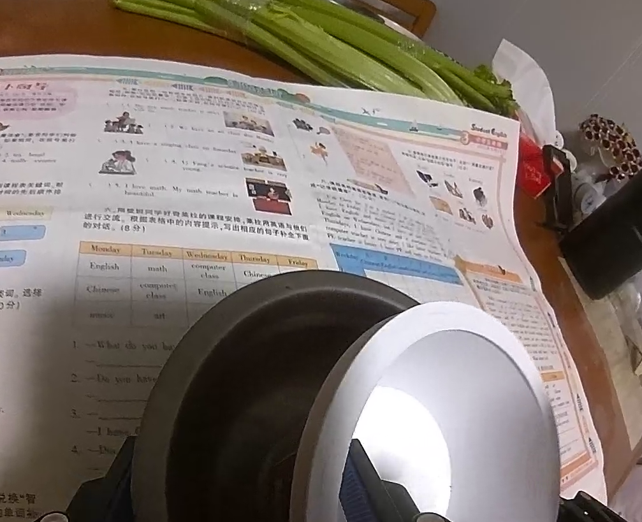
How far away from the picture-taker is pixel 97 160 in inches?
7.05

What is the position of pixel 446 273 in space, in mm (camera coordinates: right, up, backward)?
(85, -5, -259)

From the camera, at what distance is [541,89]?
1.568ft

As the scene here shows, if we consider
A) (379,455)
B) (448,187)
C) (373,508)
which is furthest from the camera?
(448,187)

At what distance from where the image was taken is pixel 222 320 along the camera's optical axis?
0.106 m

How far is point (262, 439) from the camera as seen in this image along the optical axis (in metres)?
0.112

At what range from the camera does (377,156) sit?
32.0 cm

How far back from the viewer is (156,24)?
33.1 centimetres

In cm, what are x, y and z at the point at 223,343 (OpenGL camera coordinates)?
(-2.7, -2.2, -10.3)

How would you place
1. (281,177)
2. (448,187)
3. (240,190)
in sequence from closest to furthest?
(240,190) < (281,177) < (448,187)

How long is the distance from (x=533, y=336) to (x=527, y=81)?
398 mm

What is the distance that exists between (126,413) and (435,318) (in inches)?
4.12

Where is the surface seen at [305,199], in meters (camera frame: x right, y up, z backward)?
(-0.009, 0.036, -0.230)

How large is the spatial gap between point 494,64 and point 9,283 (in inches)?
23.44

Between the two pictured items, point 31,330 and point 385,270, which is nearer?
point 31,330

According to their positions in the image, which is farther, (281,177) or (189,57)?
(189,57)

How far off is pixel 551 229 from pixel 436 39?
99.3cm

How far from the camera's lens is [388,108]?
1.152 feet

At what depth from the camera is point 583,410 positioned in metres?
0.278

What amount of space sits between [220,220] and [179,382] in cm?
11.0

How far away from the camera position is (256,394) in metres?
0.115

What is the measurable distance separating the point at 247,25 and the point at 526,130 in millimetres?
376
